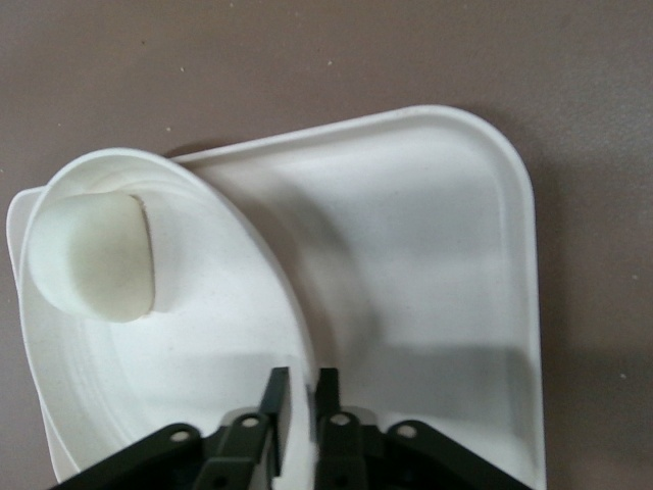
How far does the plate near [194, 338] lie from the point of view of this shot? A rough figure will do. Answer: 0.19m
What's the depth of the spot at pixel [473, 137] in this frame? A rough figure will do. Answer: 0.13m
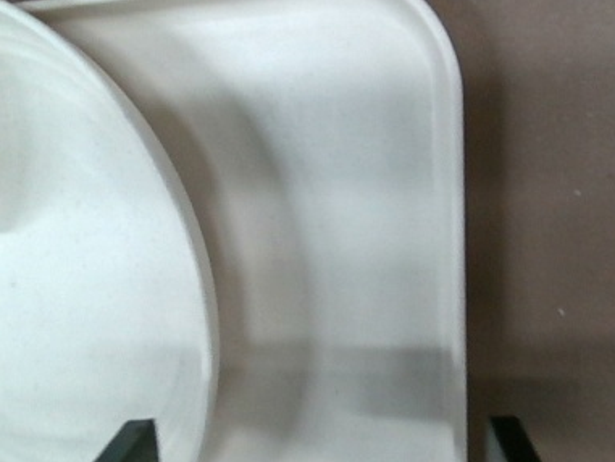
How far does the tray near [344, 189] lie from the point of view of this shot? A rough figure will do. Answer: 0.18m
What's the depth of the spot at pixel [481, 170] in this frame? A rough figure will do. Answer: 0.16m
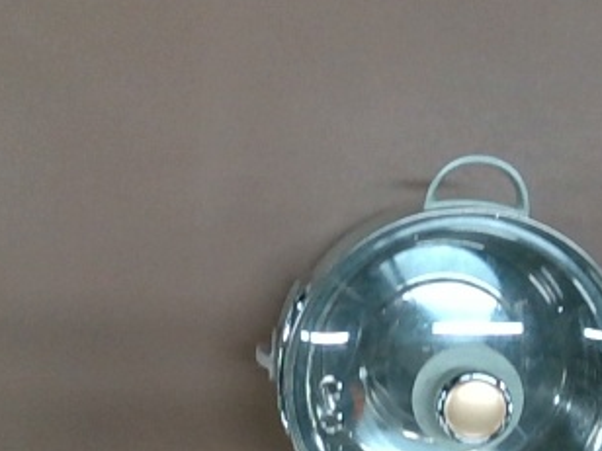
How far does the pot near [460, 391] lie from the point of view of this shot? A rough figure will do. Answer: 0.45m
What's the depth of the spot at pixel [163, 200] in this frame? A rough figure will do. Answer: 0.64m
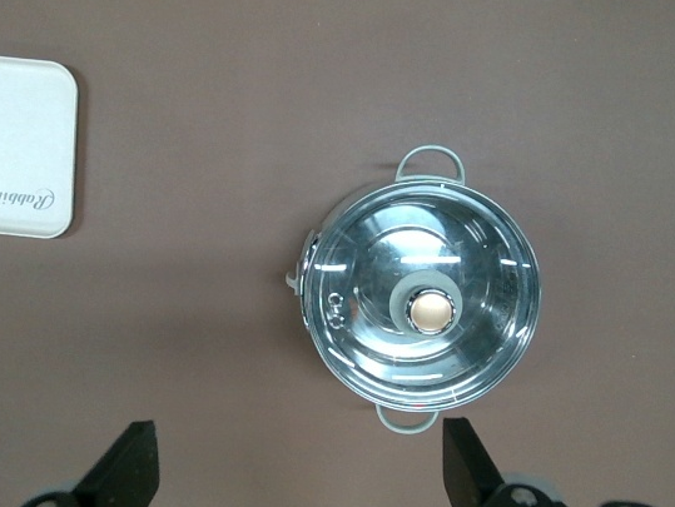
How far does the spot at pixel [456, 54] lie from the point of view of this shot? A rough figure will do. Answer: 0.59m
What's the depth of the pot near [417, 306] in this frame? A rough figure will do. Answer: 0.45m
